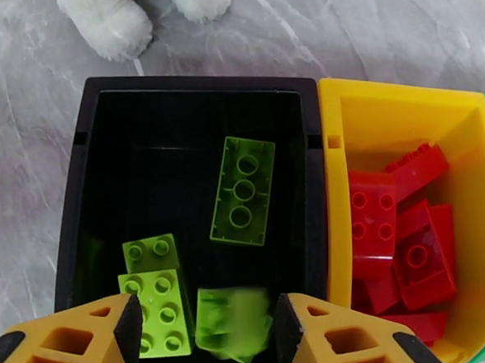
If the hand sits mid-frame, which side of it, left or right, has more room to spare because of the black bin near (73,214)?

right

To get the black bin near (73,214) out of the picture by the shortest sideways route, do I slide it right or left?

left

